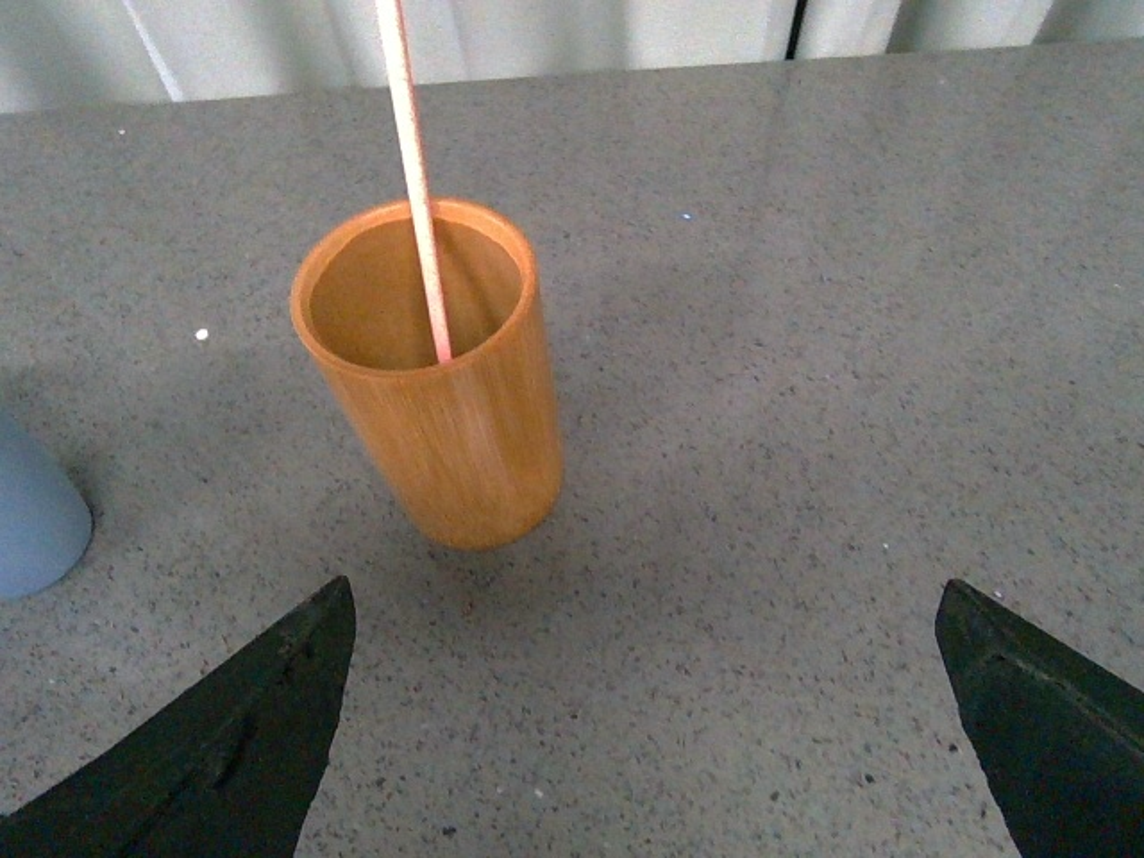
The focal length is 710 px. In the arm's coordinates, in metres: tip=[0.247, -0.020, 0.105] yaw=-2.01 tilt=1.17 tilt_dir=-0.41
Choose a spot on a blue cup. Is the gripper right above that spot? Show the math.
Blue cup: at (45, 517)
Spot straight below the gripper: (623, 823)
Offset right in the picture ≈ -0.238 m
Offset up in the picture ≈ 0.107 m
Picture right, in the arm's axes = (cos(yaw), sin(yaw)) = (cos(-2.01), sin(-2.01)) = (-0.425, -0.905)
Picture up, in the arm's axes = (-sin(yaw), cos(yaw)) = (0.905, -0.425)
Move = offset right · picture right + offset up · picture up = -0.238 · (-0.425, -0.905) + 0.107 · (0.905, -0.425) = (0.198, 0.170) m
New position = tip + move = (0.247, -0.020) + (0.198, 0.170) = (0.445, 0.150) m
Distance to move = √(0.198² + 0.170²) = 0.261 m
Lined up (within 0.02 m)? 0.261 ≥ 0.02, so no
